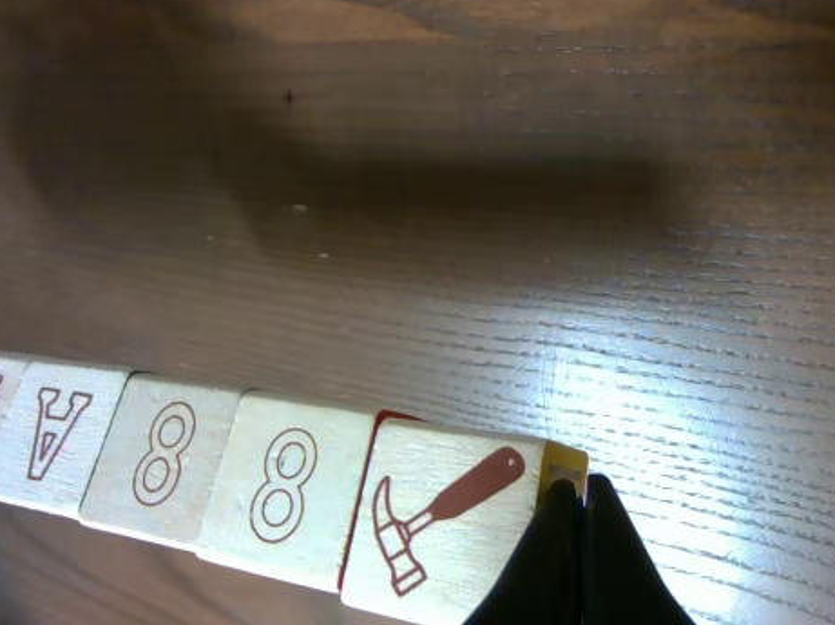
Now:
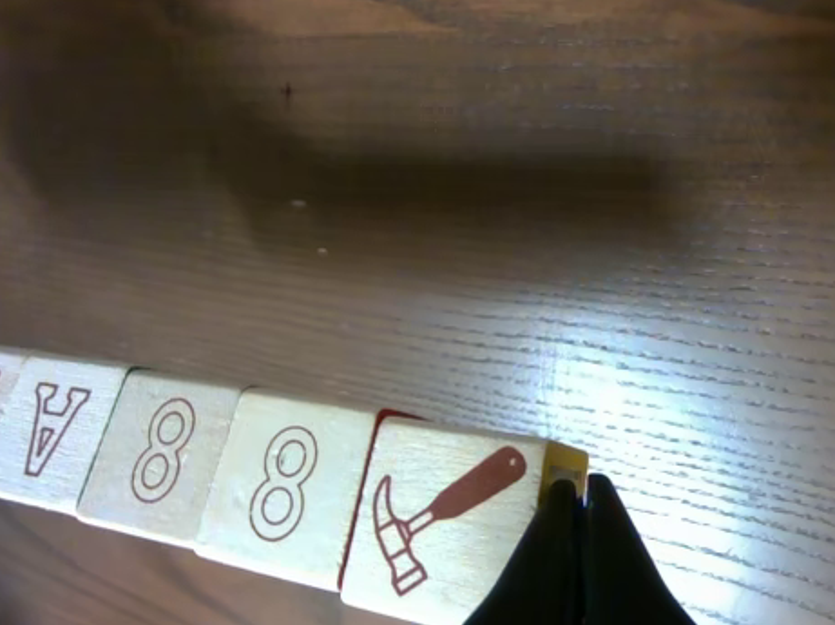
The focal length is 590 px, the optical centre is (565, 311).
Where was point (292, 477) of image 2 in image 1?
[292, 479]
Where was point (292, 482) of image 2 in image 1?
[292, 484]
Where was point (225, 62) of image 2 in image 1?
[227, 68]
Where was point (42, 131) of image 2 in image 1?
[46, 137]
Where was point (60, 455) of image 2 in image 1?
[62, 459]
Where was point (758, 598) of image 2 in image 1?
[757, 601]
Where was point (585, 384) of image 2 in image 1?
[585, 388]
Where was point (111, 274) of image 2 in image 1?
[114, 278]
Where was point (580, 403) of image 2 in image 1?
[579, 406]
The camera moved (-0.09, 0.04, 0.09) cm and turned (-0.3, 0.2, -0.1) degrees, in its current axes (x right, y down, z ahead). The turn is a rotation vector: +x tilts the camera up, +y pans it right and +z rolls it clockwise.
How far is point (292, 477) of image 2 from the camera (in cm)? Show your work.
Match in image 1: (292, 479)
Lens distortion: small
Without the rotation = (292, 479) rotated by (0.3, -0.2, 0.1) degrees = (290, 475)
Disparity in x = 290 − 292 = -2 px, too small to triangulate
Depth by eye ≈ 10.8 cm
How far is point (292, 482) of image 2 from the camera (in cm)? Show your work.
Match in image 1: (292, 484)
Lens distortion: small
Without the rotation = (292, 484) rotated by (0.3, -0.2, 0.1) degrees = (290, 480)
Disparity in x = 290 − 292 = -2 px, too small to triangulate
Depth by eye ≈ 10.7 cm
